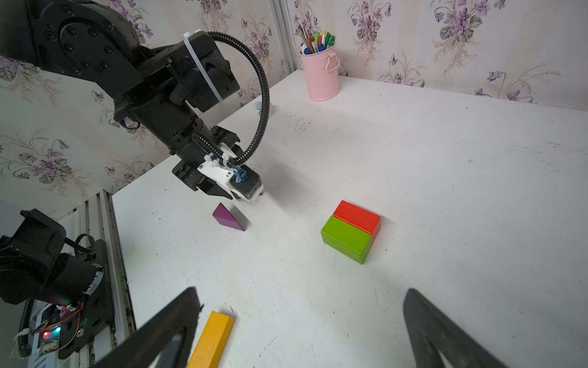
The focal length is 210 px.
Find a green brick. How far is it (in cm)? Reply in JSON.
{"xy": [344, 236], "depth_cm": 27.1}
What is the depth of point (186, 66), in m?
0.239
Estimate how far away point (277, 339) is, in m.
0.241
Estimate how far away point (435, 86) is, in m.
0.513
